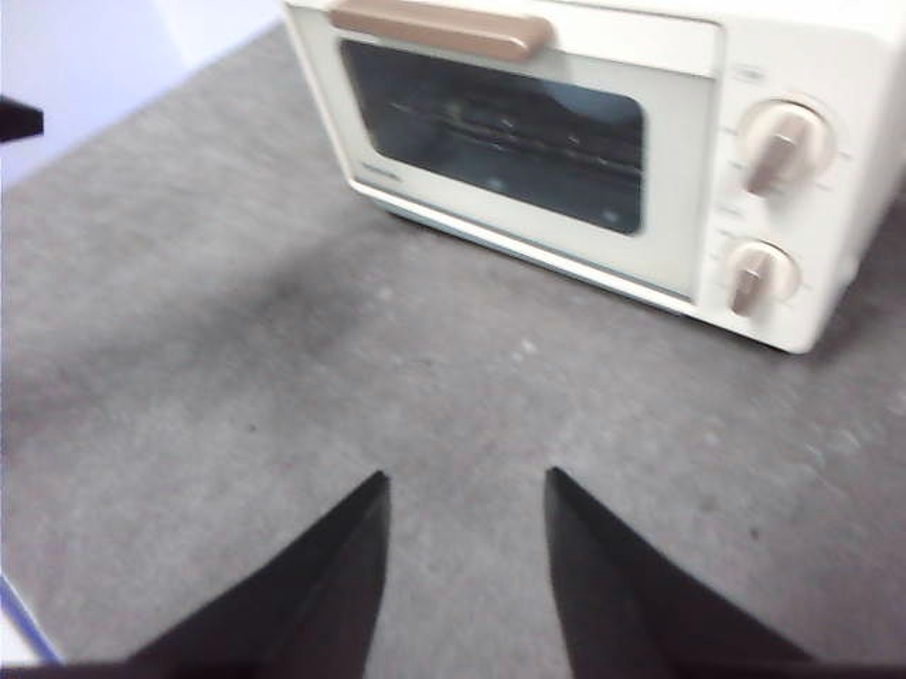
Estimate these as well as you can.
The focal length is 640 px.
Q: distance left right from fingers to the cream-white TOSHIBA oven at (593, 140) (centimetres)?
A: 7.0 cm right.
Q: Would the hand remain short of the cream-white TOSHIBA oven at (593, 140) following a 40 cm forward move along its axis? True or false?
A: False.
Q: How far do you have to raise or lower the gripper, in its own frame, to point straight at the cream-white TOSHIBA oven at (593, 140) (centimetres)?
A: 4.6 cm up.
